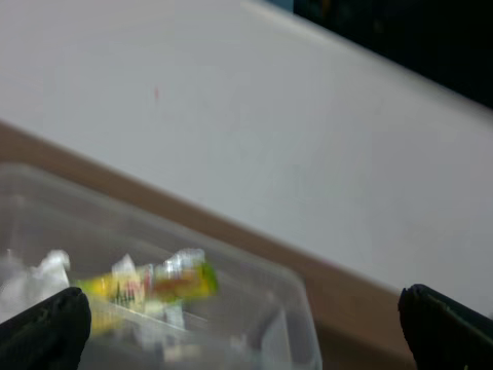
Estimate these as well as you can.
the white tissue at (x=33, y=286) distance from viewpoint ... 220 mm
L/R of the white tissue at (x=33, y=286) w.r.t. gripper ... left
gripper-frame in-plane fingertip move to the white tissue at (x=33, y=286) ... left 139 mm and down 85 mm
